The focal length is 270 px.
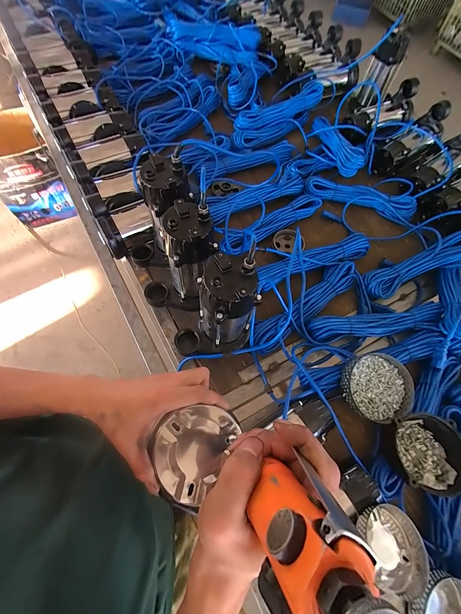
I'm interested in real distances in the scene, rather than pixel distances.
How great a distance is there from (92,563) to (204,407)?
0.17m

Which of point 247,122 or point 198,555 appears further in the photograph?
point 247,122

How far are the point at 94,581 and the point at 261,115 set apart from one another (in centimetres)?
120.3

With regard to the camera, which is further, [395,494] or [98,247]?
[98,247]

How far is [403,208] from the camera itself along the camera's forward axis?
0.84 meters

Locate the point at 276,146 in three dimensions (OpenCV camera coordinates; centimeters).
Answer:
(16.0, -55.3, 92.8)

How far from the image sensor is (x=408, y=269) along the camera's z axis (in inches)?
28.45

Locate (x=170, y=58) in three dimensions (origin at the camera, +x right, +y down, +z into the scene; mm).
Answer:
(-254, -1062, 1148)

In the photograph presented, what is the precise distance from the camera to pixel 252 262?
405 mm

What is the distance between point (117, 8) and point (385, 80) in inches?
48.45

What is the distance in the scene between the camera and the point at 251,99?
100.5 cm

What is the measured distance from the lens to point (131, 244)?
718 mm

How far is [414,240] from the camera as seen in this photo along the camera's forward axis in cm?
81.7

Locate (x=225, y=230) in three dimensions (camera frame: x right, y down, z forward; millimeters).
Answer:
(-13, -206, 722)

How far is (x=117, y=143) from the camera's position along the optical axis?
0.79 meters

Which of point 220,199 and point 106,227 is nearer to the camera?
point 106,227

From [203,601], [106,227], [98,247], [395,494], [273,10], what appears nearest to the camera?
[203,601]

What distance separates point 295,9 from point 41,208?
170.2cm

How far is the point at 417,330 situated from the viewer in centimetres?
65.8

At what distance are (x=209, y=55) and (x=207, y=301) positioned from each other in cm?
130.5

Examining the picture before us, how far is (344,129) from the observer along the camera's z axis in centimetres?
98.0

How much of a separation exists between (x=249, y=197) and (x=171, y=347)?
1.612ft

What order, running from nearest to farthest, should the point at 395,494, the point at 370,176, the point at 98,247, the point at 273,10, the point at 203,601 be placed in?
1. the point at 203,601
2. the point at 395,494
3. the point at 98,247
4. the point at 370,176
5. the point at 273,10
